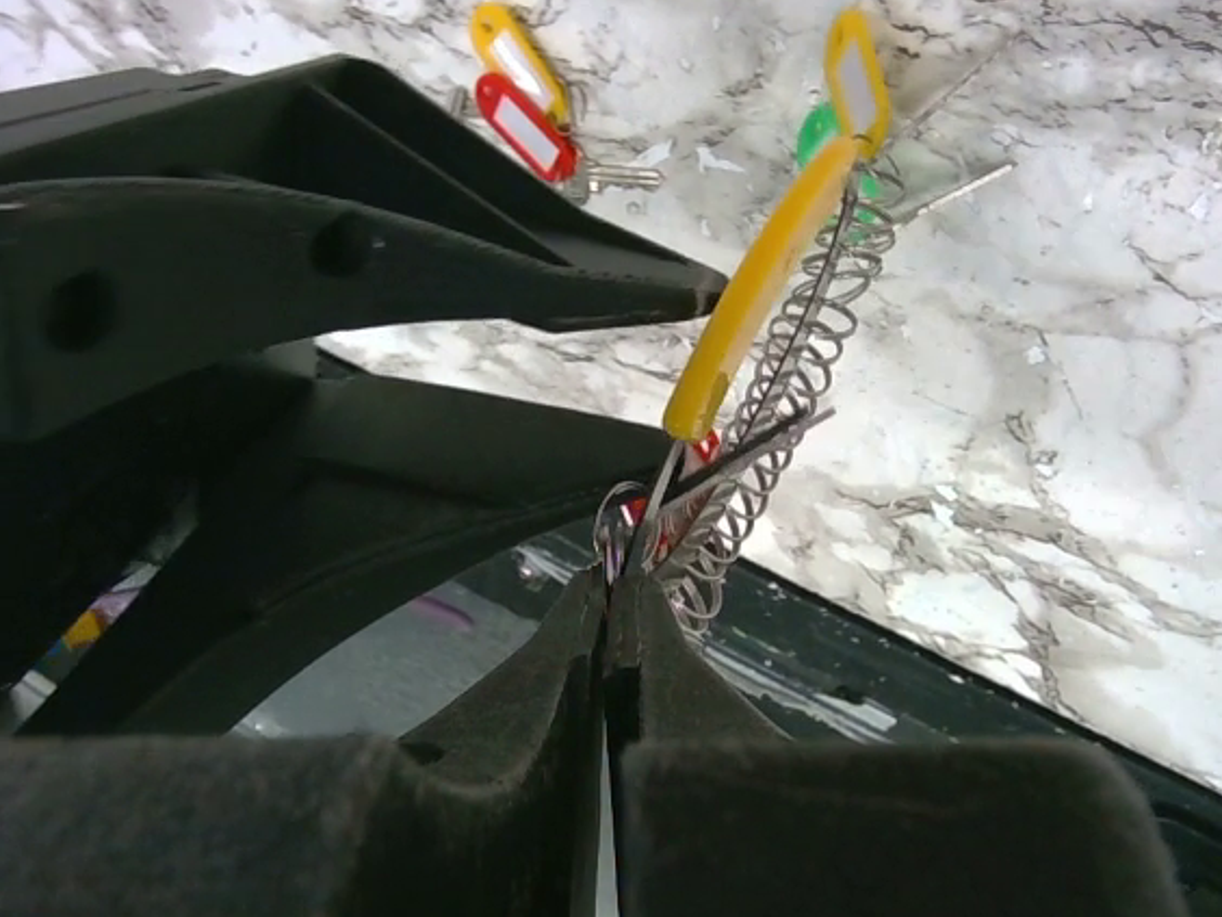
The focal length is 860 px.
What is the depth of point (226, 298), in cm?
9.3
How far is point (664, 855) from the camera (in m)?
0.032
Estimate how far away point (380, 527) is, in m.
0.139
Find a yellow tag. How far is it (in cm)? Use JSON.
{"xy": [811, 202], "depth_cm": 15.9}
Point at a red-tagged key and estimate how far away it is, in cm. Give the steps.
Location: (503, 105)
Edge pixels: (478, 80), (571, 174)
Apparent size = √((571 - 478)² + (174 - 80)²) = 132 px
True size ≈ 5.0 cm
Depth = focal length × true size / apparent size = 860 × 5.0 / 132 = 32.6 cm
